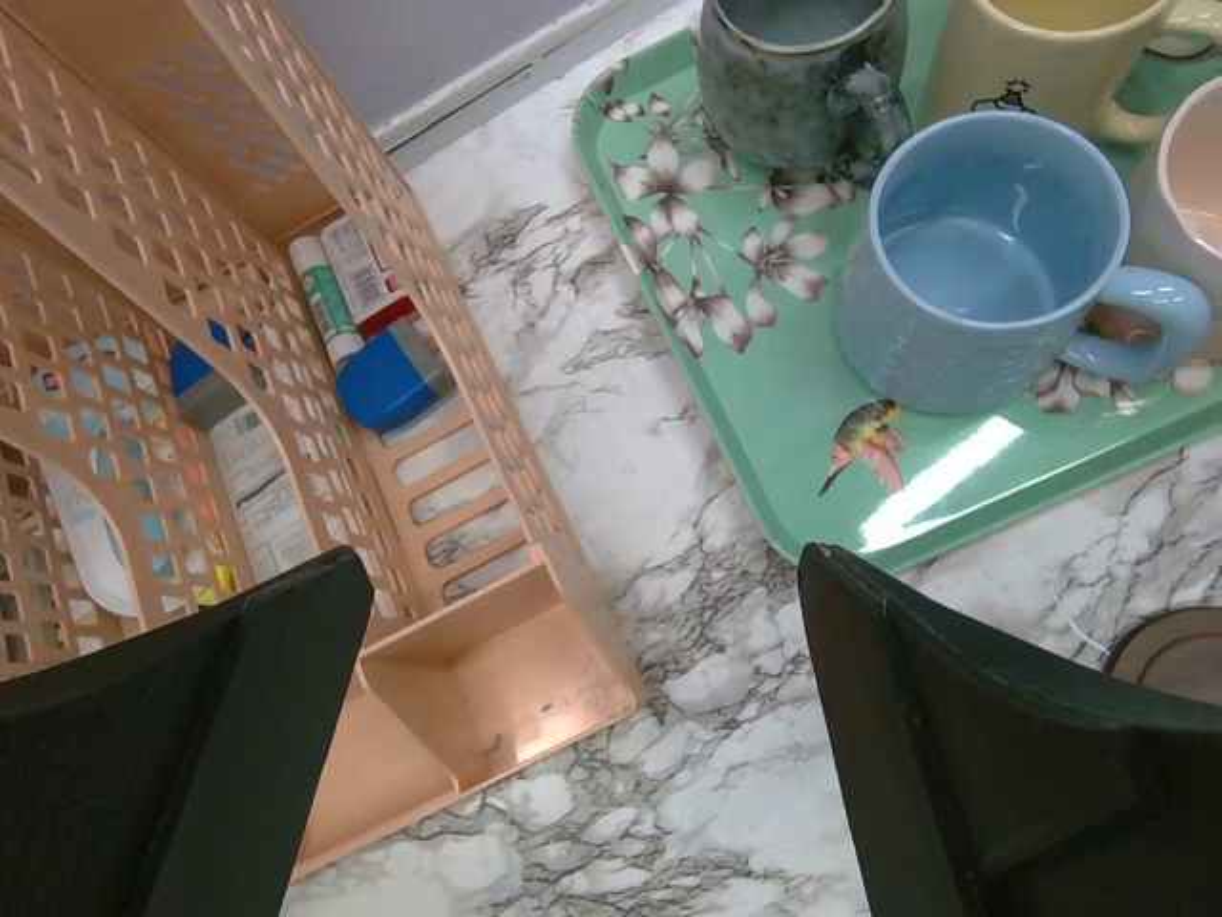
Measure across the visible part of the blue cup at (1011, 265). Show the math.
Real size ≈ 10.8 cm
Edge pixels: (981, 113), (1034, 381)
Size in pixels = √((1034 - 981)² + (381 - 113)²) = 273 px
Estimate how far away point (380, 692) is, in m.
0.284
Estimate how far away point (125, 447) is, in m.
0.344
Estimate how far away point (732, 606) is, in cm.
34.6
